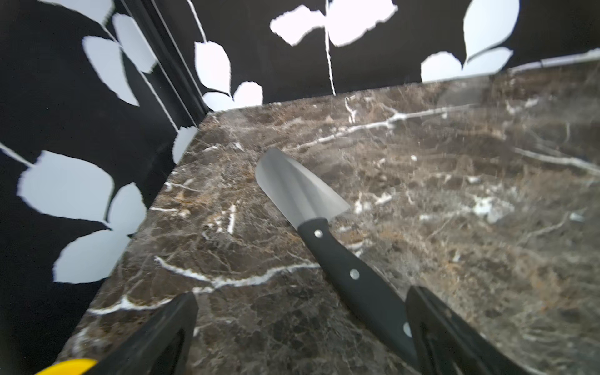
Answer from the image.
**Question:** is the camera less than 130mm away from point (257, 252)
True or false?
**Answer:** False.

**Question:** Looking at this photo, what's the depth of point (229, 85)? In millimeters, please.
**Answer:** 428mm.

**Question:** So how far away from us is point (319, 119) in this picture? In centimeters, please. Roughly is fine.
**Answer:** 35cm.

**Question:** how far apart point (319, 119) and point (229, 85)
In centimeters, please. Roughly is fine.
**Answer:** 21cm.

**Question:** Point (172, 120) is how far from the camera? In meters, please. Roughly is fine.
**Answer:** 0.40m.

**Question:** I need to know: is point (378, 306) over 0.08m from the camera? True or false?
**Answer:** True.

